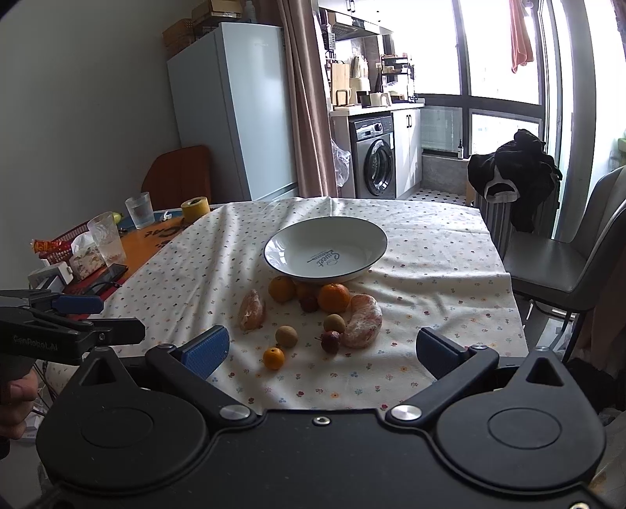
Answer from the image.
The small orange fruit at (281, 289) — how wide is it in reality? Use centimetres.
3.9 cm
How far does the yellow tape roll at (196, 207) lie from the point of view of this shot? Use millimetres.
746 mm
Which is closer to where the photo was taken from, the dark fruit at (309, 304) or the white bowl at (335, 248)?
the dark fruit
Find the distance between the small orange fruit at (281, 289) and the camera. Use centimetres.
41.0 cm
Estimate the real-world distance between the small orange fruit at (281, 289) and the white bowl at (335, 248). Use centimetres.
15.3 cm
